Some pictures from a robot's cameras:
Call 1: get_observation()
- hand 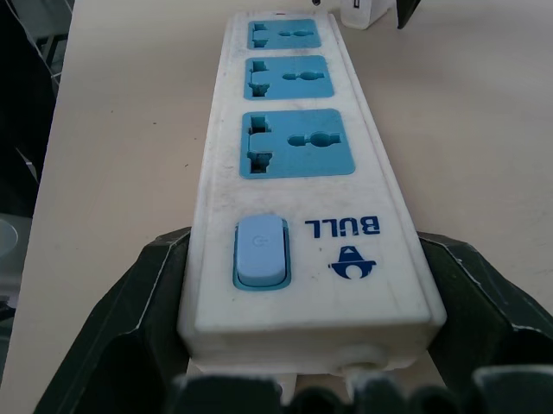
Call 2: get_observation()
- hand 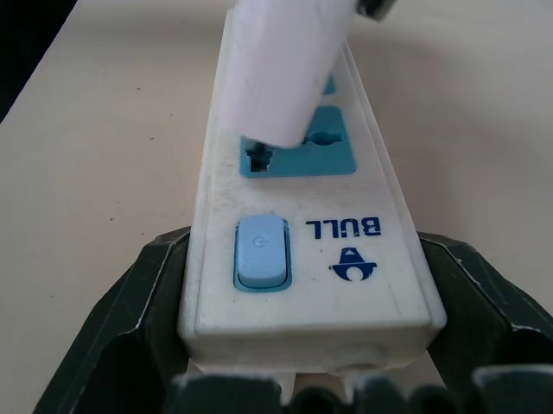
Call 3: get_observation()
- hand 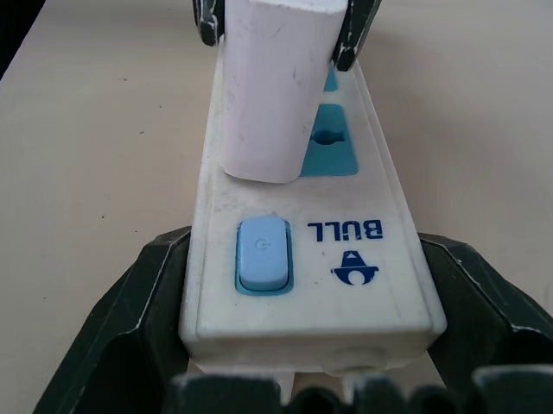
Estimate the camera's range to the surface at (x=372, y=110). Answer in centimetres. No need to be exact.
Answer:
12
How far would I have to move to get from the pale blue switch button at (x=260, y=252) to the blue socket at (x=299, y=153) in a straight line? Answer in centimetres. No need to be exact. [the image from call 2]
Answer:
4
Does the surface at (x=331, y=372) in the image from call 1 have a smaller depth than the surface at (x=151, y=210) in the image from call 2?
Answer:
Yes.
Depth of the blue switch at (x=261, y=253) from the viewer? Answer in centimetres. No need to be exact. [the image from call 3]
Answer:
8
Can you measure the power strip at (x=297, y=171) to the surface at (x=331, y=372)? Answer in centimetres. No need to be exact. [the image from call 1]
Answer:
5
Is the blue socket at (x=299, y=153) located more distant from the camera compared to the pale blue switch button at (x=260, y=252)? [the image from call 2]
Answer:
Yes.
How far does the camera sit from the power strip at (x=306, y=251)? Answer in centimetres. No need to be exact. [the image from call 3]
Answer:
8
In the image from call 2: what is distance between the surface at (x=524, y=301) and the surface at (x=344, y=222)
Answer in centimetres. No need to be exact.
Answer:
4
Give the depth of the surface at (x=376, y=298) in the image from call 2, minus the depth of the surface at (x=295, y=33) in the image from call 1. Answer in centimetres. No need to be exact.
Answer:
-9
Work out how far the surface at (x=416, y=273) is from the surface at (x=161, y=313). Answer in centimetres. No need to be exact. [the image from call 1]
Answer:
5
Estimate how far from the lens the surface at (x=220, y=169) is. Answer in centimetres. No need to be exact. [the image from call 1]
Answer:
10
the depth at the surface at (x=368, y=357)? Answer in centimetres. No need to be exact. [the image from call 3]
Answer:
8
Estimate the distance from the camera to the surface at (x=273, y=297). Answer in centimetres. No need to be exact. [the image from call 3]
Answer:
7
